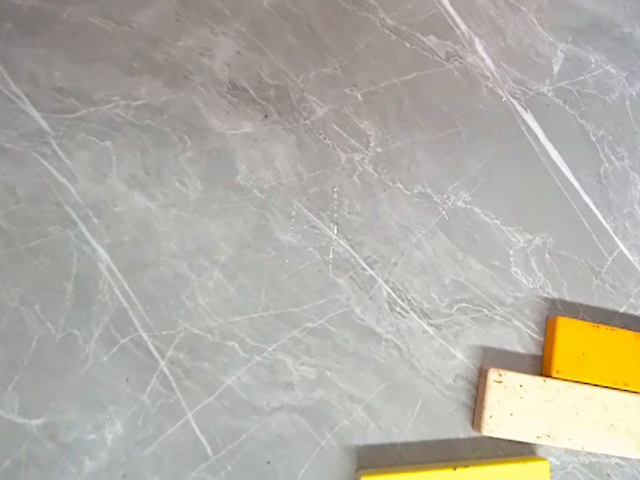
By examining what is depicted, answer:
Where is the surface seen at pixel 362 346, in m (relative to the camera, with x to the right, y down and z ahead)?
(0.022, 0.046, 0.285)

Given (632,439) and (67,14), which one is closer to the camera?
(632,439)

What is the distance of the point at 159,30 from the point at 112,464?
0.593 ft

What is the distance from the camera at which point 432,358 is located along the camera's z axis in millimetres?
285

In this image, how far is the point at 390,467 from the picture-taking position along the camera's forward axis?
0.905ft

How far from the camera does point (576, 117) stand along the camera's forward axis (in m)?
0.311

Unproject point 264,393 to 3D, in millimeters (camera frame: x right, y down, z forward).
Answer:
(-21, 63, 280)

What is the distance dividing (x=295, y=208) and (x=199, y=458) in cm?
10.8

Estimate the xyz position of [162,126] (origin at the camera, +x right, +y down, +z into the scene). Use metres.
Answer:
(-0.067, -0.049, 0.298)

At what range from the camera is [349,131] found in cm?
30.2

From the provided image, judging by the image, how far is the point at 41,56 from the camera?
301 millimetres

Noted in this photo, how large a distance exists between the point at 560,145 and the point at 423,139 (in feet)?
0.259

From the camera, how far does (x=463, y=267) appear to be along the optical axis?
29.3 cm

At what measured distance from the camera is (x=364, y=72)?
308mm

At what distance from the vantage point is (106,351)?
281 millimetres

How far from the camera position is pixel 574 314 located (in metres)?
0.292

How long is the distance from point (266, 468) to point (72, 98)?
0.573 ft

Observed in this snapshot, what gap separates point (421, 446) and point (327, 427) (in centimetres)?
4.4

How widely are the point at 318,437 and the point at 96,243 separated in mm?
123
